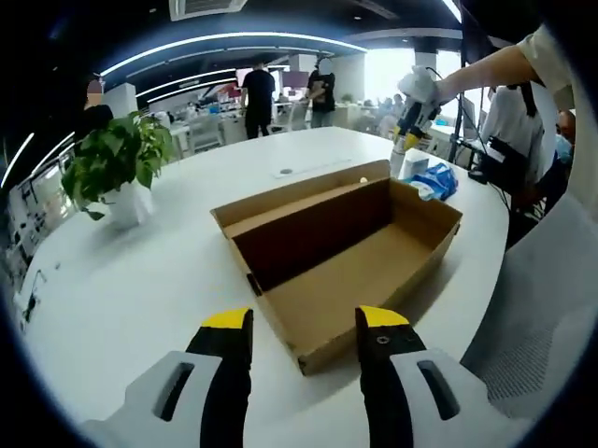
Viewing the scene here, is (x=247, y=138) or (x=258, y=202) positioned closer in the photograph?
(x=258, y=202)

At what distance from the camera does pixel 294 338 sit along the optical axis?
0.646 ft

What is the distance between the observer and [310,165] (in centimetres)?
62.0

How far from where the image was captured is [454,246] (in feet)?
0.98

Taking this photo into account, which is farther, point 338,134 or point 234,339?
point 338,134

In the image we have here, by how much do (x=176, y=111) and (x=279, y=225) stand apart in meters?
6.69

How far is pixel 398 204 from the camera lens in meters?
0.34

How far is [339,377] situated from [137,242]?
1.579 ft

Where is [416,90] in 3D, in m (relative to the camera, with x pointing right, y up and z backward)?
(0.221, 0.265, -0.282)

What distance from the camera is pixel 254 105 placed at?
230.9cm

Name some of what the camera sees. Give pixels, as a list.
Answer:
- potted plant (117,173)

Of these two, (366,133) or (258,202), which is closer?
(258,202)

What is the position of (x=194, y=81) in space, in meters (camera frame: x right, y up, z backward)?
(-3.413, 4.324, -4.166)

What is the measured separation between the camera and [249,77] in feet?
6.84

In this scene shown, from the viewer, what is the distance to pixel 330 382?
154mm

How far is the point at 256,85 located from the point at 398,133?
8.440 feet

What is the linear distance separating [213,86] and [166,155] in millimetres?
6289

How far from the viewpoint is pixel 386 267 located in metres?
0.28
